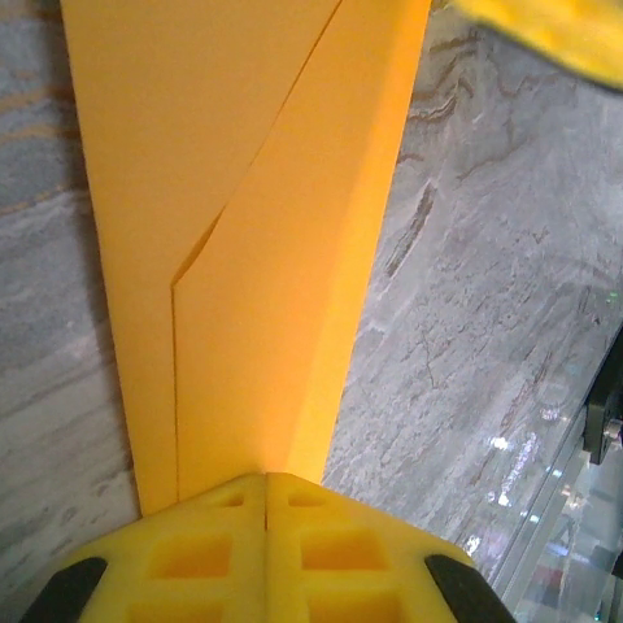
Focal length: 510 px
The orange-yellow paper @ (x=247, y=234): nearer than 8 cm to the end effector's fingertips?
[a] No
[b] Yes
b
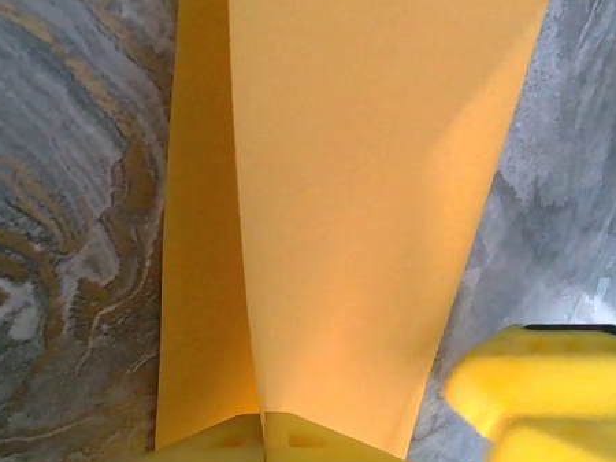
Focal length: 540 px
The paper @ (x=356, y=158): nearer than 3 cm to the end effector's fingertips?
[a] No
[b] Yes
a
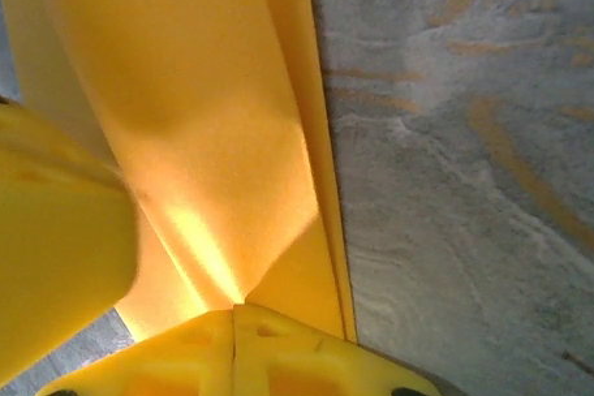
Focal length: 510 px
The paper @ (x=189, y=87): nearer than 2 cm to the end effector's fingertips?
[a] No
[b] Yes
a
